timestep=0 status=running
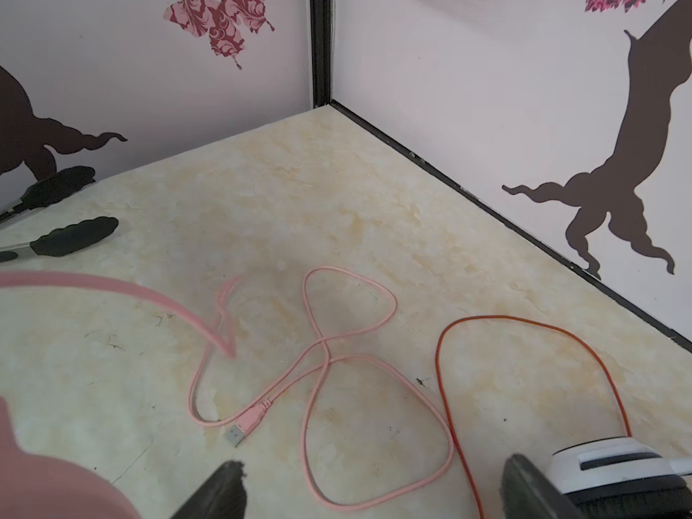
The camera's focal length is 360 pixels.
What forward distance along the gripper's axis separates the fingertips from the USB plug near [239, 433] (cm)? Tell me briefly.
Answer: Roughly 17.9 cm.
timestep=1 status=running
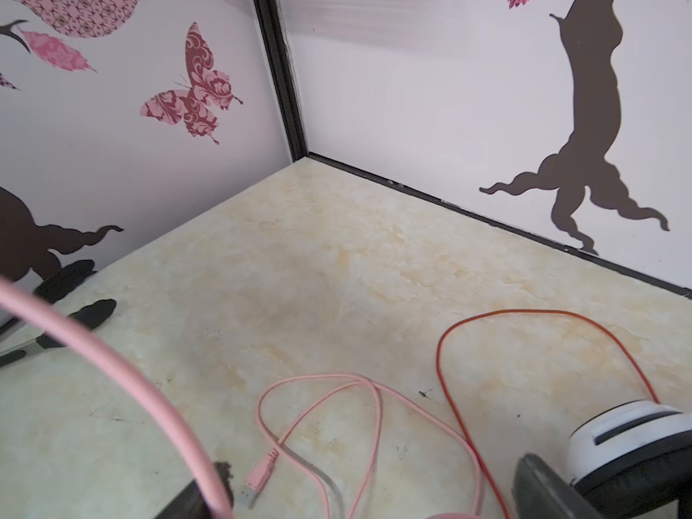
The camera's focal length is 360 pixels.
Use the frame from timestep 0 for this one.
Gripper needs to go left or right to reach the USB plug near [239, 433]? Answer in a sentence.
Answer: It's left for the USB plug near [239, 433].
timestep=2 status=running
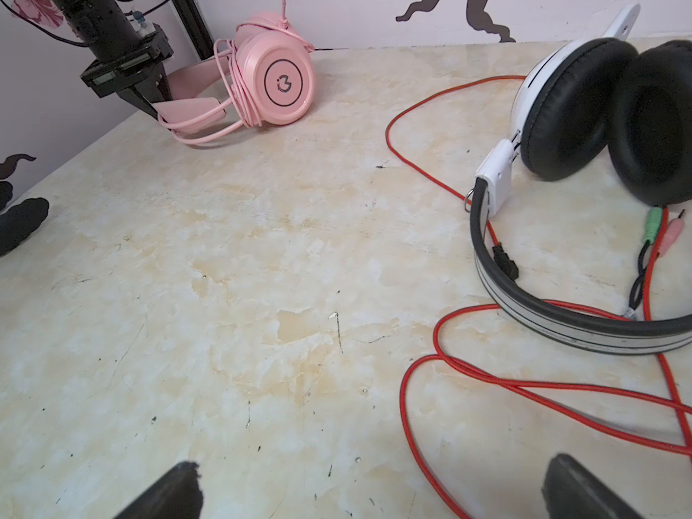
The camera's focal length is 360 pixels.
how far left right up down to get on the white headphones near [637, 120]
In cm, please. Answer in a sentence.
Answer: It needs 20.5 cm right and 6.3 cm up.
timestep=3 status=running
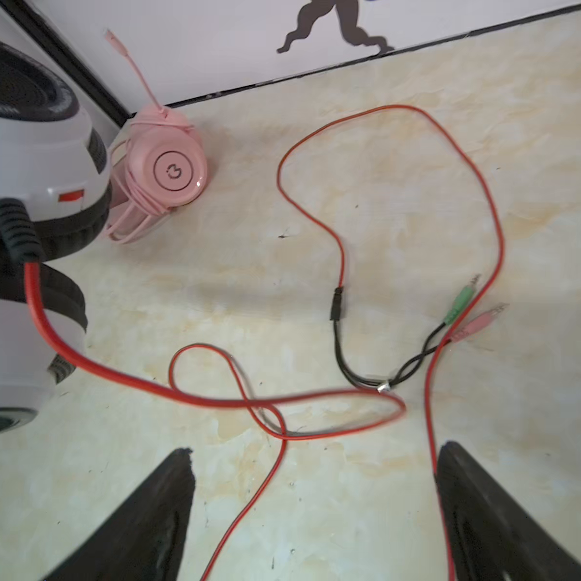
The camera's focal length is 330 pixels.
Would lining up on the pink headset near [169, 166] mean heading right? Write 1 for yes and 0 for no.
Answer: 0
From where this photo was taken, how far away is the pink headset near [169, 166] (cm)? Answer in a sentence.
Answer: I'd say 44.3 cm.
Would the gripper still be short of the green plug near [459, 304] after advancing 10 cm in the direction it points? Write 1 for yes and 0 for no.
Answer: 1
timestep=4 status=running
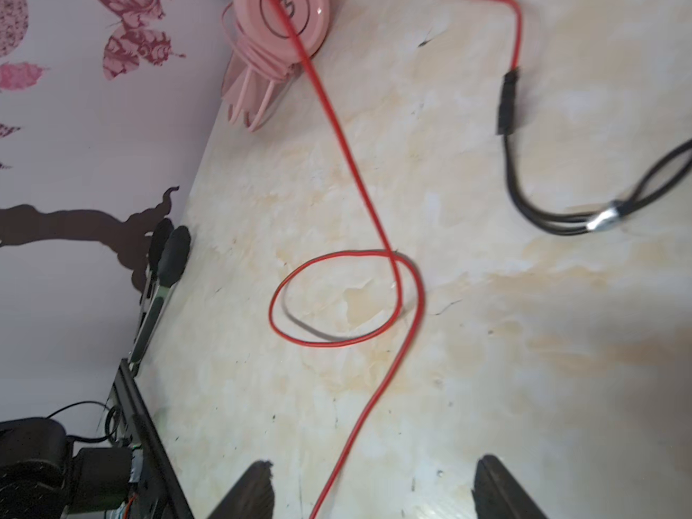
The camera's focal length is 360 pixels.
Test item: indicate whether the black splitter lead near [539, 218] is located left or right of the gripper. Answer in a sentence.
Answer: For the black splitter lead near [539, 218], it's right.
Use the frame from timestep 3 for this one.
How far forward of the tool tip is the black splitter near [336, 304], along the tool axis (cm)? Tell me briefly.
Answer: Around 19.5 cm to go.
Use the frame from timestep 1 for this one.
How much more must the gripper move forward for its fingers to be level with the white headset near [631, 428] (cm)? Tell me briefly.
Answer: 10.6 cm.
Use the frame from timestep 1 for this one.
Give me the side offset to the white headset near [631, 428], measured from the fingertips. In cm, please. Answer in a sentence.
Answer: It comes to 17.7 cm right.
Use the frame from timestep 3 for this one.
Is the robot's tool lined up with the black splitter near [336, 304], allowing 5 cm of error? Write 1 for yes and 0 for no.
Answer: 0
